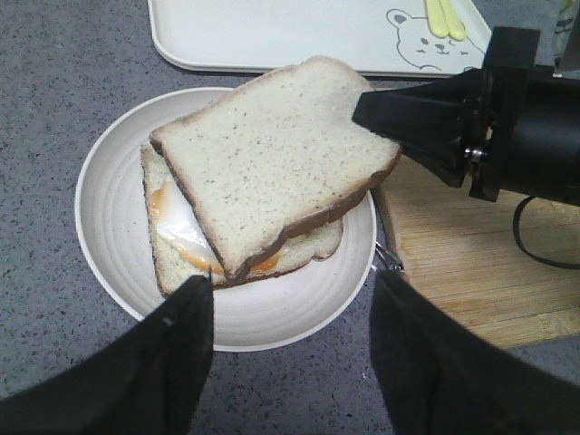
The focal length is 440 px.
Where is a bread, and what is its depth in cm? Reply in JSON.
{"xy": [270, 163], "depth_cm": 26.0}
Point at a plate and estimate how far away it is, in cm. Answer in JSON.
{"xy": [270, 313], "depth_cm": 28.5}
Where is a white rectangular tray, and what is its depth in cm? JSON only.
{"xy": [383, 38], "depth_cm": 47.3}
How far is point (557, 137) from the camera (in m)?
0.212
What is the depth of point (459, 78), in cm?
24.5
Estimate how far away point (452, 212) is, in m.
0.356
